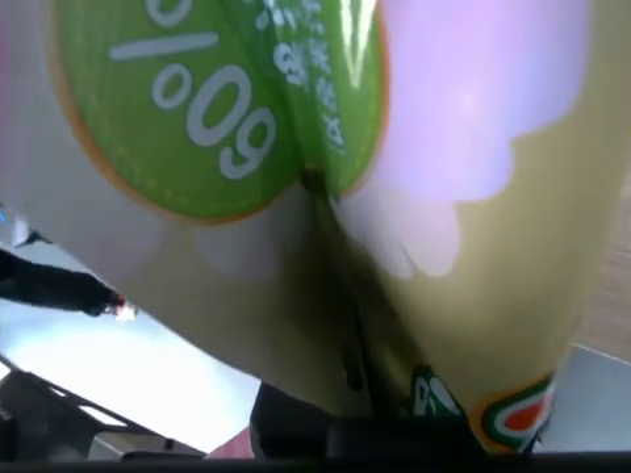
How far away from the viewer does pixel (619, 404) sit?
About 31.3 centimeters.
How far away from the viewer does pixel (622, 350) sit?
About 30.5 centimeters.
How far away from the viewer does pixel (626, 339) sit?
About 30.3 centimeters.
How far away from the viewer does pixel (609, 373) sit?
About 31.2 centimeters.
How far away from the viewer does pixel (615, 260) sit?
About 29.9 centimeters.
